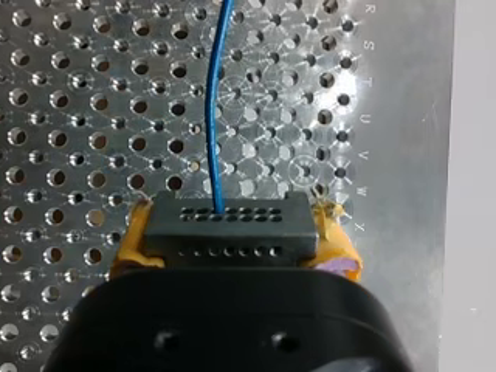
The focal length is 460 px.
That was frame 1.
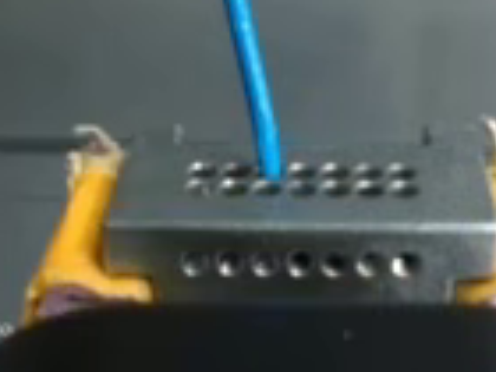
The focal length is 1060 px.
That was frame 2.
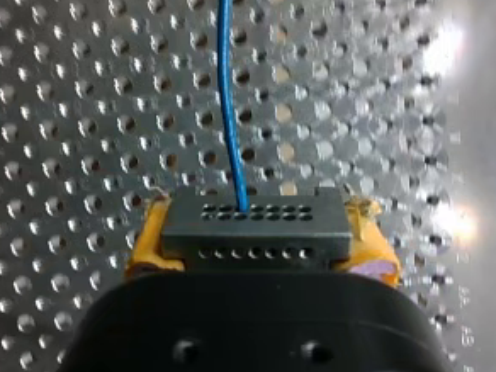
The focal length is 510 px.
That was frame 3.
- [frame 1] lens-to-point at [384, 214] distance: 26 centimetres.
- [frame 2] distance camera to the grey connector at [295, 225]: 12 centimetres.
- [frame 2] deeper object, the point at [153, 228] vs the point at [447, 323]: The point at [153, 228].
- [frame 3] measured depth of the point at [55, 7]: 26 centimetres.
